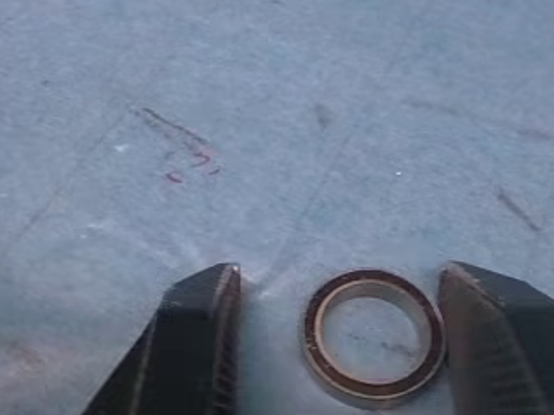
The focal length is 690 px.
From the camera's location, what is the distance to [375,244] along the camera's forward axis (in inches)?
4.49

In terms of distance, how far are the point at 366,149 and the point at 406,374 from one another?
0.152 ft

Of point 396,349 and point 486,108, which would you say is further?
point 486,108

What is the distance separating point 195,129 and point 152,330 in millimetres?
57

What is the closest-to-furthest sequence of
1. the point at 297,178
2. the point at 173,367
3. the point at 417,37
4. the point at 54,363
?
1. the point at 173,367
2. the point at 54,363
3. the point at 297,178
4. the point at 417,37

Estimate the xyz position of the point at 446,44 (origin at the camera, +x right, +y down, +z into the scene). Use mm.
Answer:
(35, -34, 144)

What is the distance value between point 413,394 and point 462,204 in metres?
0.039

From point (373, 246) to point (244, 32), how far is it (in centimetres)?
5.7

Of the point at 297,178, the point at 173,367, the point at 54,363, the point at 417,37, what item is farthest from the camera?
the point at 417,37

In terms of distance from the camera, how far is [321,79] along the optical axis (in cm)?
13.6

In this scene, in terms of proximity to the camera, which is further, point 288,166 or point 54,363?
point 288,166

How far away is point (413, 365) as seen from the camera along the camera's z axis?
9.6 cm

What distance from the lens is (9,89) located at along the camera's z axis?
0.427ft

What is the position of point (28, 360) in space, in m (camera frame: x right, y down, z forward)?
(-0.036, 0.022, 0.098)

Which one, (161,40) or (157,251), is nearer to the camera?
(157,251)

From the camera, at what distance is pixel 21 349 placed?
0.099 metres

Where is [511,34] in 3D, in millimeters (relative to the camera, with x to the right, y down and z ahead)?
(50, -37, 148)

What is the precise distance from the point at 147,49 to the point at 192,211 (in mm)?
42

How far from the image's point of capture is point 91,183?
0.386ft

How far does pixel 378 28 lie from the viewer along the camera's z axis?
14.6 cm

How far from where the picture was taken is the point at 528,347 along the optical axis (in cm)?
7.2

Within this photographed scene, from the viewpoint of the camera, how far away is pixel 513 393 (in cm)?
7.3

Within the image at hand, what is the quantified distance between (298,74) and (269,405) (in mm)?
68
